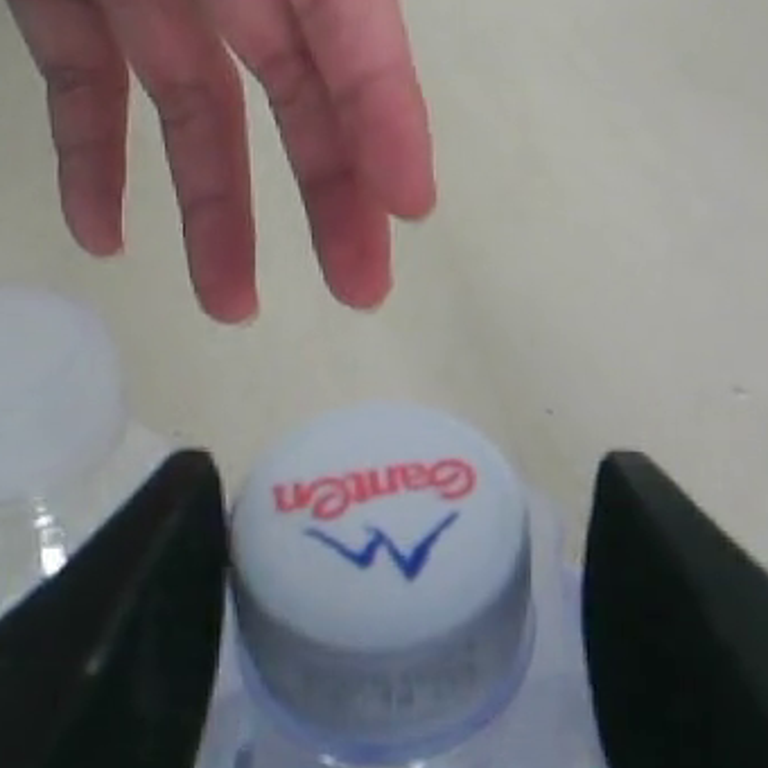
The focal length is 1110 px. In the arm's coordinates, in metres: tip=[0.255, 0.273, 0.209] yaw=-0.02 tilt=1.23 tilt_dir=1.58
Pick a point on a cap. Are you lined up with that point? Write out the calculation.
Cap: pixel (380, 561)
Going straight down, the gripper lands at: (414, 528)
Offset right in the image ~ -0.003 m
Offset up in the image ~ -0.006 m
Image right, in the arm's axes = (cos(yaw), sin(yaw)) = (cos(-0.02), sin(-0.02)) = (1.000, -0.020)
Image up, in the arm's axes = (-sin(yaw), cos(yaw)) = (0.020, 1.000)
Move = offset right * image right + offset up * image up = -0.003 * (1.000, -0.020) + (-0.006) * (0.020, 1.000) = (-0.003, -0.006) m
Target = tip + move = (0.255, 0.273) + (-0.003, -0.006) = (0.252, 0.267) m
Distance to move = sqrt((-0.003)**2 + (-0.006)**2) = 0.007 m
Lined up (within 0.02 m)? 0.007 < 0.02, so yes
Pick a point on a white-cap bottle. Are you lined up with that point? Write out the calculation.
White-cap bottle: pixel (5, 391)
Going straight down, the gripper lands at: (414, 528)
Offset right in the image ~ -0.062 m
Offset up in the image ~ 0.041 m
Image right, in the arm's axes = (cos(yaw), sin(yaw)) = (cos(-0.02), sin(-0.02)) = (1.000, -0.020)
Image up, in the arm's axes = (-sin(yaw), cos(yaw)) = (0.020, 1.000)
Move = offset right * image right + offset up * image up = -0.062 * (1.000, -0.020) + 0.041 * (0.020, 1.000) = (-0.061, 0.042) m
Target = tip + move = (0.255, 0.273) + (-0.061, 0.042) = (0.194, 0.315) m
Distance to move = sqrt((-0.061)**2 + 0.042**2) = 0.074 m
Lined up (within 0.02 m)? 0.074 >= 0.02, so no
